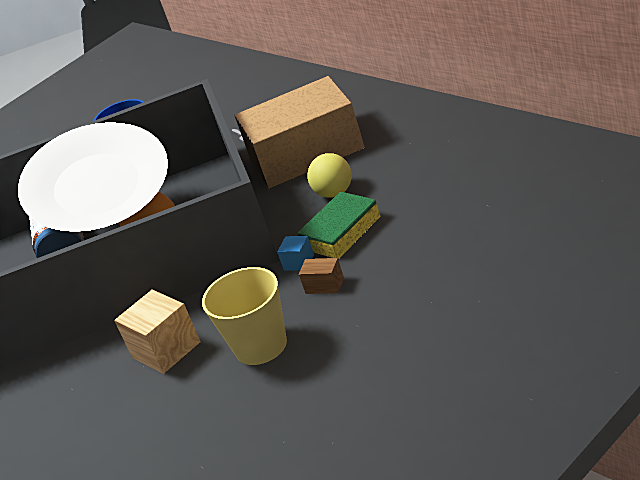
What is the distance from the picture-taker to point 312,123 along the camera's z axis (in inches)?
63.82

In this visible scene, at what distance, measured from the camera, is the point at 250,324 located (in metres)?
1.318

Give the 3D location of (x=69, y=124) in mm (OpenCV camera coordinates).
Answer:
(-400, -185, 1968)

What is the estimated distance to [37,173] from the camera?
1.603 meters

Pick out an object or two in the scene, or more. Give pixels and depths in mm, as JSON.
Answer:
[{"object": "cup", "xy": [252, 328], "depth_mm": 1322}]

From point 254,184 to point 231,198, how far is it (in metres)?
0.223

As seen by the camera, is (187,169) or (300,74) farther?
(300,74)

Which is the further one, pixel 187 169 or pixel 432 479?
pixel 187 169

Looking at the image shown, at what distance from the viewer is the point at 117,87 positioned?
2.029 meters

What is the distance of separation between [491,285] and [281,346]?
0.242 meters

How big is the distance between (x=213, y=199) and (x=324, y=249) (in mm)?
148

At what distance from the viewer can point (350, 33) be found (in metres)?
1.931

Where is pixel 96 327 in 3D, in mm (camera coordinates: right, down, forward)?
(-271, 106, 1495)

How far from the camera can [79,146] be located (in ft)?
5.356

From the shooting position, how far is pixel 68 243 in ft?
5.235

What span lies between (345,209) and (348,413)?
32.8 cm

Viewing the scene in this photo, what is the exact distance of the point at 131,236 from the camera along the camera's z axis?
1441 millimetres

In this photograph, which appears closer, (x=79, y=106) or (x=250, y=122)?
(x=250, y=122)
